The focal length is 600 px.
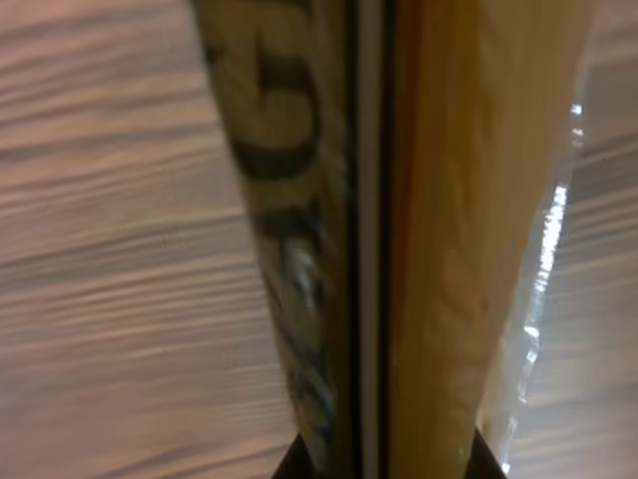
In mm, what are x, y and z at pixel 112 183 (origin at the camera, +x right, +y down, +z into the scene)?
(-59, -16, 179)

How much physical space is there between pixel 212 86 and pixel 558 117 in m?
0.093

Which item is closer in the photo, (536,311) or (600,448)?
(536,311)

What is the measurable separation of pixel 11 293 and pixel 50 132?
0.062 metres

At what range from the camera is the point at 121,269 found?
19.5 cm

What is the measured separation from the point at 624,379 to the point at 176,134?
166 mm

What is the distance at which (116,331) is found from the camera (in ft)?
0.685

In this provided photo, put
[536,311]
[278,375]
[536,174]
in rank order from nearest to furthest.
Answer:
[536,174], [536,311], [278,375]

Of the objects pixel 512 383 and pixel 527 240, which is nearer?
pixel 527 240

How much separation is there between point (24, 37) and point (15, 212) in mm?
54

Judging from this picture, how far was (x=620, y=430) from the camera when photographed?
0.207m

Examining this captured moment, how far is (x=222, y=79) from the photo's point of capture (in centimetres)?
16.0

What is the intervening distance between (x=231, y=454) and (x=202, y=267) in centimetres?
8.6

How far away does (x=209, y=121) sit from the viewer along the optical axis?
16.6 centimetres

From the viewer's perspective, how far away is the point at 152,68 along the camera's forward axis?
160 mm

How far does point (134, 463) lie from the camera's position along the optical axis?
0.799 ft

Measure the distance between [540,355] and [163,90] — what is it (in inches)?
5.62

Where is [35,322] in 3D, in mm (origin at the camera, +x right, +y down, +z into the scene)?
(-93, 28, 211)

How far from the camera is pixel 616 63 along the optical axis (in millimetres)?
142

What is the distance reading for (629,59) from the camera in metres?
0.141

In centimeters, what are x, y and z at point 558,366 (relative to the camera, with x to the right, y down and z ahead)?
(8.2, 4.3, 19.5)

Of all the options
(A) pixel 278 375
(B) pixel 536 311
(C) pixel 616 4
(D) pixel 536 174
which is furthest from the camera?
(A) pixel 278 375
